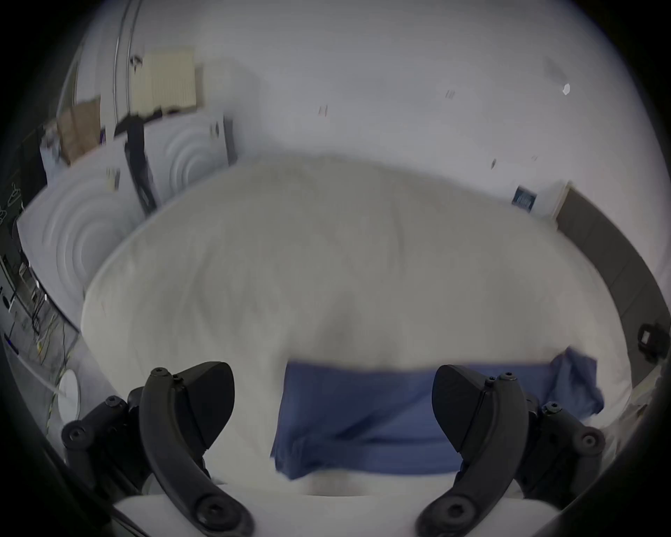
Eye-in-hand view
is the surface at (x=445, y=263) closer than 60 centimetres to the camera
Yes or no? Yes
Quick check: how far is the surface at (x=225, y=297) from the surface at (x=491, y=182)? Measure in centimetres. About 132.6 centimetres
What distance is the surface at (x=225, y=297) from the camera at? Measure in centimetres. About 30.0 centimetres
